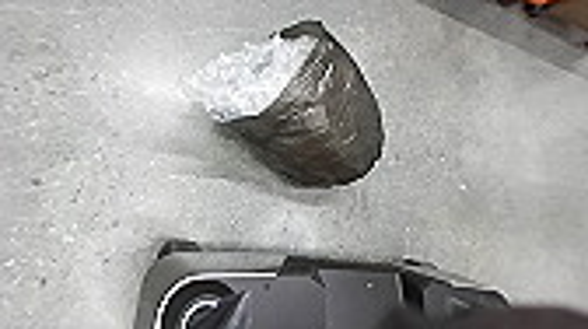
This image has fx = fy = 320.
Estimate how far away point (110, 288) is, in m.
0.608
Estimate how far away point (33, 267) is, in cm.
56.8
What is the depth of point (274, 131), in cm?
59.2
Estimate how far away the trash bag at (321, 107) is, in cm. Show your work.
True size ≈ 25.9 cm
Edge pixels: (280, 169), (352, 62)
Size in the image = √((352 - 280)² + (169 - 62)²) = 129 px
Distance = focal length × true size / size in the image = 320 × 25.9 / 129 = 64.2 cm
